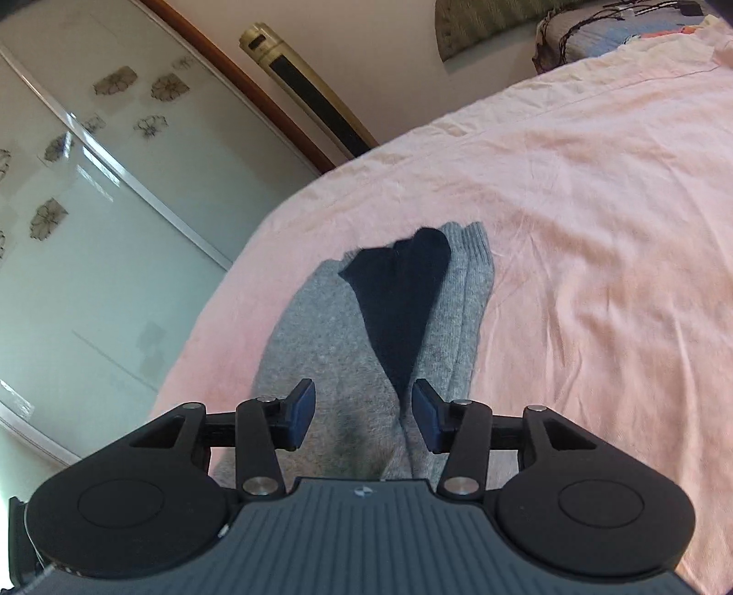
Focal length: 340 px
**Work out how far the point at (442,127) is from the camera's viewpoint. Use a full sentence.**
The distance from the camera to the point at (442,127) comes out to 0.478 metres.

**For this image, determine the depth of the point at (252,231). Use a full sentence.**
In this image, the depth of the point at (252,231) is roughly 1.152 metres.

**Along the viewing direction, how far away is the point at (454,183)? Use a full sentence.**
The camera is separated from the point at (454,183) by 0.351 metres.

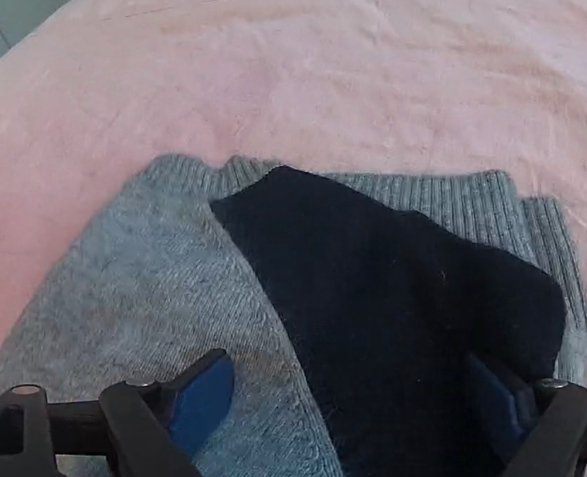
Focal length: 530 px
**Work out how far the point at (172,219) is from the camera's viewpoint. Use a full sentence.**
The distance from the camera to the point at (172,219) comes out to 0.202 metres.

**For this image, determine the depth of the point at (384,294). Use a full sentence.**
In this image, the depth of the point at (384,294) is roughly 0.161 metres.

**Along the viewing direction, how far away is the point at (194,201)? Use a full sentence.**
The camera is separated from the point at (194,201) by 0.209 metres.

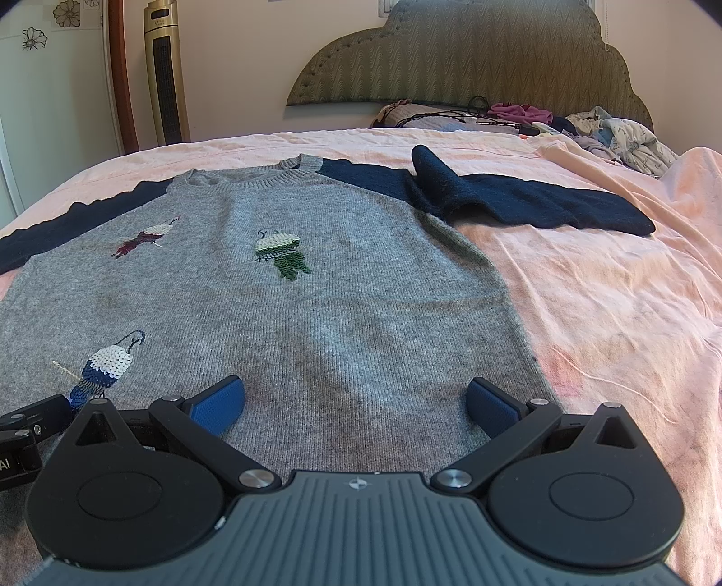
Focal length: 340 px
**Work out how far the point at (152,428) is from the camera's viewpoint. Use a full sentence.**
The distance from the camera to the point at (152,428) comes out to 0.077 metres.

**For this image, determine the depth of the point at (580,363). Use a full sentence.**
In this image, the depth of the point at (580,363) is roughly 0.148 metres.

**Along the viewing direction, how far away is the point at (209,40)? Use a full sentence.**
The camera is separated from the point at (209,40) by 0.928 metres.

